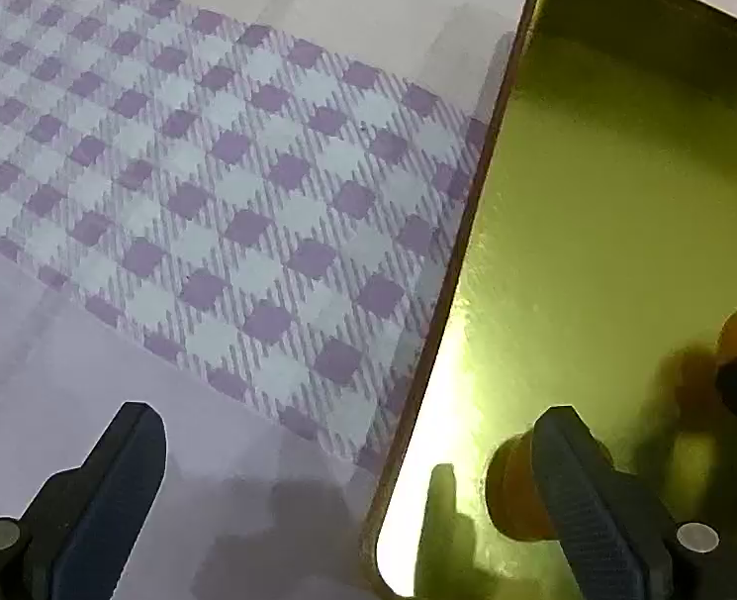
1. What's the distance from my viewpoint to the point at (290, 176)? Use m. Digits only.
0.213
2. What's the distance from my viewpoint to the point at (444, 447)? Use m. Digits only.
0.183
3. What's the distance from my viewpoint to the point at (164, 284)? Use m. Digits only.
0.197
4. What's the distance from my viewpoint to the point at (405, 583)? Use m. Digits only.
0.167
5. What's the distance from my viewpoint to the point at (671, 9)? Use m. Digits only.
0.208
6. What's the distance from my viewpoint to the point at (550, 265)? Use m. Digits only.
0.207
